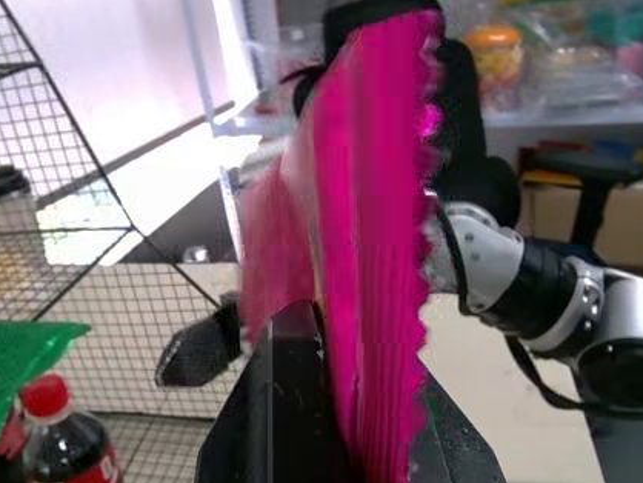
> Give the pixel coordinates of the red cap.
(45, 396)
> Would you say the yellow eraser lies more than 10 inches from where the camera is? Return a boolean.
This photo doesn't show any yellow eraser.
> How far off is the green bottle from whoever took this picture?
I can't answer that: there isn't a green bottle in the photo.
